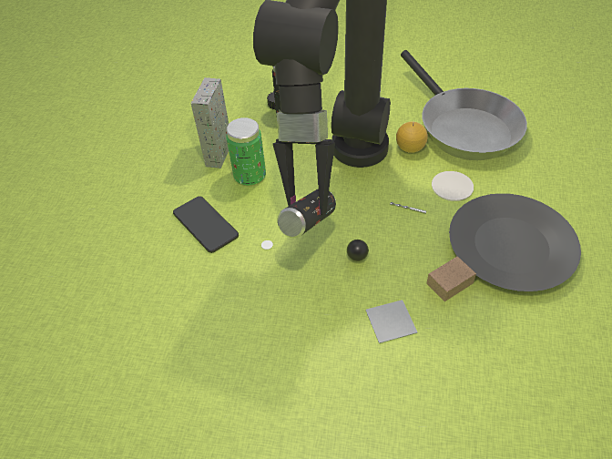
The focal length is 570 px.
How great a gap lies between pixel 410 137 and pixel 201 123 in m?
0.456

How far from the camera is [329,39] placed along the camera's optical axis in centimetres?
88.9

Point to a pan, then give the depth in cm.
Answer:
(469, 119), 137.3 cm

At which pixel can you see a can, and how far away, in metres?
[303, 215], 0.936 metres

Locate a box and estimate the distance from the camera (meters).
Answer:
(211, 121), 1.200 meters

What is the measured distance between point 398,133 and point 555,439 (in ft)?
2.316

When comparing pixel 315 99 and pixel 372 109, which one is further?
pixel 372 109

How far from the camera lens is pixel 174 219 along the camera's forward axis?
1200 mm

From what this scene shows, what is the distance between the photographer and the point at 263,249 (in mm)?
1135

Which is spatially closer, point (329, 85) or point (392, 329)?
point (392, 329)

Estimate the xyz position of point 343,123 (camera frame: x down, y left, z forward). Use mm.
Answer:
(-228, -81, 1220)

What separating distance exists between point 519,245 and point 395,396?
1.352 feet

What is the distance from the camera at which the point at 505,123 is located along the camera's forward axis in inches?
53.38

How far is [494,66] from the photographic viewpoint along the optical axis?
152.4 centimetres

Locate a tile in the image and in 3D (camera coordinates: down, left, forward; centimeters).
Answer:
[391, 321], at (16.5, -15.2, 100.9)

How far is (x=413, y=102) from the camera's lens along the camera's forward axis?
143.3 centimetres

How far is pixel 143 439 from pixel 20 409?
0.217m

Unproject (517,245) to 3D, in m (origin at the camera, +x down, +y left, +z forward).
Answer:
(0.031, -0.418, 1.109)

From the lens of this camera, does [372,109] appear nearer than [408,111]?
Yes

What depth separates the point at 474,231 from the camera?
1.135 metres

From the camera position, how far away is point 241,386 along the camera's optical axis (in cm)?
94.4
